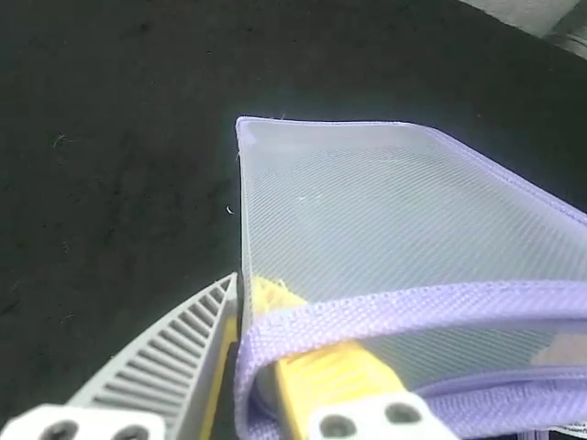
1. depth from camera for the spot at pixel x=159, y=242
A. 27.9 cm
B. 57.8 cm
A
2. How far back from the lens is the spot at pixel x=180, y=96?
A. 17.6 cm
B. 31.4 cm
B
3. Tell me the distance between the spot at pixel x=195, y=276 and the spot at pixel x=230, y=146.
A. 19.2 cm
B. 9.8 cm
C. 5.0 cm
B
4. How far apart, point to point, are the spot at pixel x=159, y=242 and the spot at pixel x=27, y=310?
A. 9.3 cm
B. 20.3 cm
A
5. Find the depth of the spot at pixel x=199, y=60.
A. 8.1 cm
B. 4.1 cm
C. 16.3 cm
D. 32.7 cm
D
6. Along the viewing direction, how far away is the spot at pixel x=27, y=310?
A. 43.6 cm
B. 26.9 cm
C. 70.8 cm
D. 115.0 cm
B
